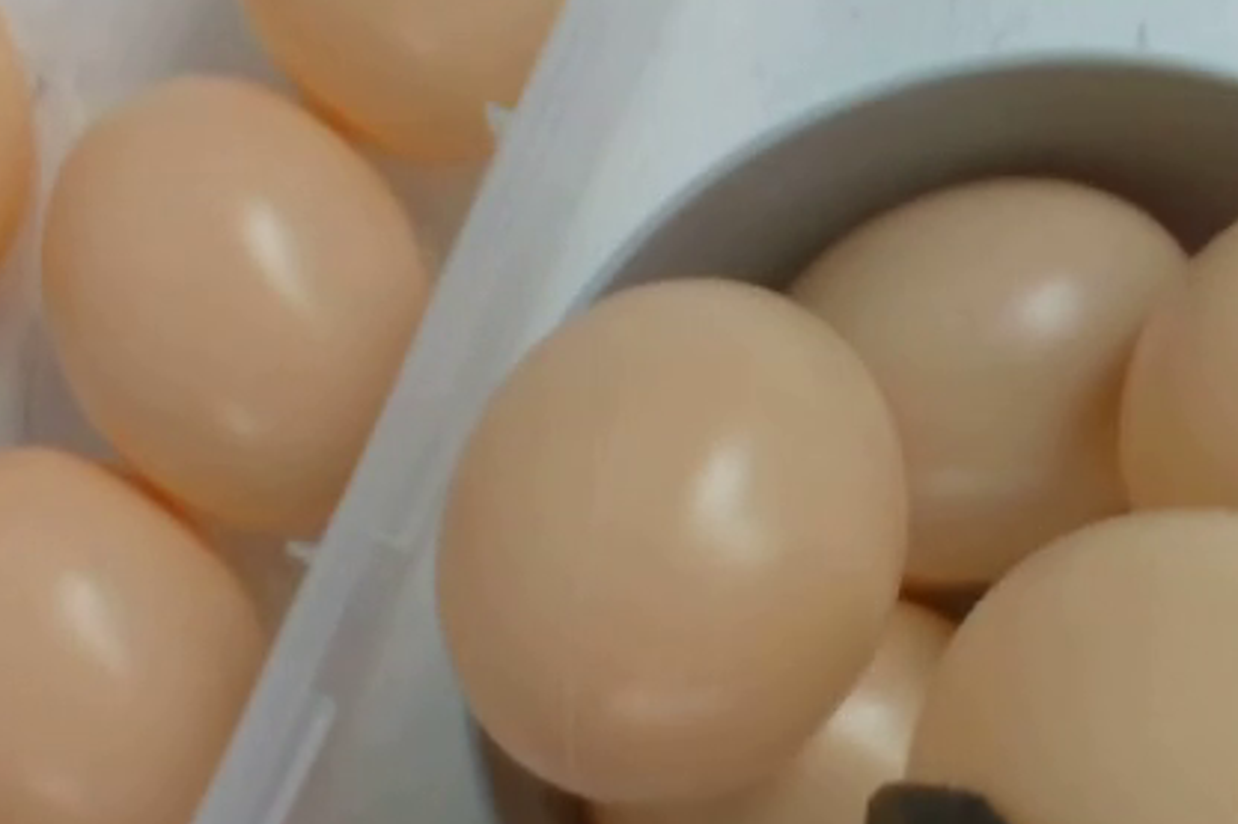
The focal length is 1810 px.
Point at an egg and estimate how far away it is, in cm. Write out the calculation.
Position in the image: (677, 513)
Opposite edges: (671, 284), (671, 798)
Span in pixels = 798 − 284 = 514 px
True span ≈ 4.9 cm
Depth = focal length × true span ÷ span in pixels = 1810 × 4.9 ÷ 514 = 17.3 cm
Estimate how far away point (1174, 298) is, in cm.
17.2
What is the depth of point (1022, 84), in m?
0.189
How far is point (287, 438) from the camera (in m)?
0.209
